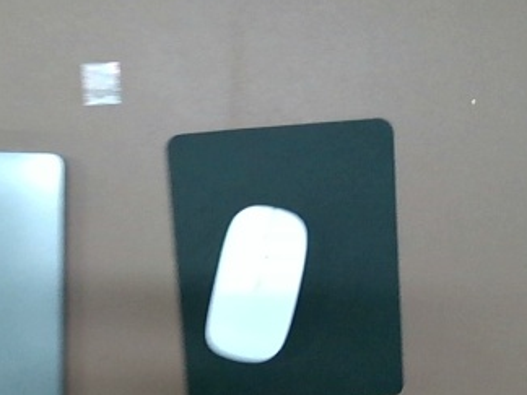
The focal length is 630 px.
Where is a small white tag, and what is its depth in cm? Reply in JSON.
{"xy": [103, 85], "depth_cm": 45.2}
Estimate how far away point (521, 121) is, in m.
0.45
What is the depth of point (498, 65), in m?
0.44
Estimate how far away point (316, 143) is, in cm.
45.2
